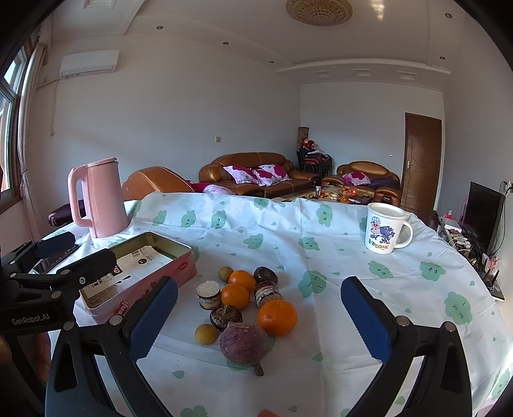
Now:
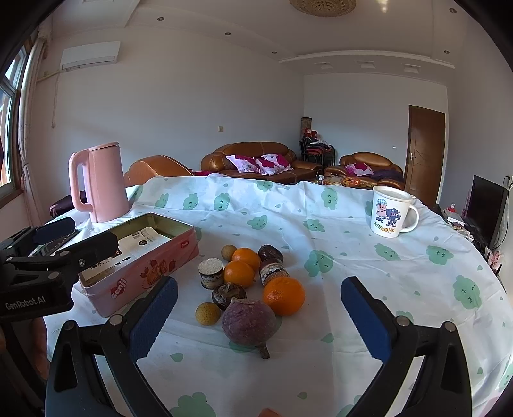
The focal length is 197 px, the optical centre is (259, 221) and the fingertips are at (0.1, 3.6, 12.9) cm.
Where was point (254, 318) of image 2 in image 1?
[248, 341]
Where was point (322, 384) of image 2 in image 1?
[311, 399]
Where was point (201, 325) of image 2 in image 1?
[201, 344]
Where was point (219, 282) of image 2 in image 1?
[217, 304]
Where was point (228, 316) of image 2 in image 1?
[224, 338]
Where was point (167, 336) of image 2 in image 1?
[169, 355]
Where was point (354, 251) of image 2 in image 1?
[348, 269]
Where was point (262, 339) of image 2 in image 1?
[255, 360]
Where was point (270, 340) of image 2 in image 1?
[264, 359]
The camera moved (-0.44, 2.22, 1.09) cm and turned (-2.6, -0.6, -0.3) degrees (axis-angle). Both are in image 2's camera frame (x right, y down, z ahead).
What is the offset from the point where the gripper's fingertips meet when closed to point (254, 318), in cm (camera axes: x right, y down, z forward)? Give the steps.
In image 1: (248, 341)
Lens distortion: too large to triangulate
Estimated depth ≈ 15.1 cm
Right of the camera ≈ -0.4 cm
Down from the camera ≈ 8.1 cm
From the fingertips = (right, down, depth) − fingertips = (-0.4, 8.1, 15.1) − (0.1, 3.6, 12.9) = (-0.5, 4.5, 2.2) cm
Between the fingers? no
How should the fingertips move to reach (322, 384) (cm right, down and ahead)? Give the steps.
In image 1: (311, 399)
Lens distortion: large, but it has little effect on this depth
Without the rotation = (311, 399) rotated by (2.6, 0.6, 0.3) degrees = (310, 384)
Shift in x = 310 − 322 = -12 px
Pixels from centre = 310 − 259 = 51 px
Depth = (focal length × move right − pixels from centre × move ahead) ÷ shift = (197 × (-0.44) − 51 × 1.09) ÷ (-12) = (-86.68 − 55.59) ÷ (-12) = -142.27 ÷ (-12) = 11.9 cm
Right of the camera ≈ 5.4 cm
Down from the camera ≈ 14.1 cm
From the fingertips = (right, down, depth) − fingertips = (5.4, 14.1, 11.9) − (0.1, 3.6, 12.9) = (5.3, 10.5, -1.0) cm
Between the fingers? no
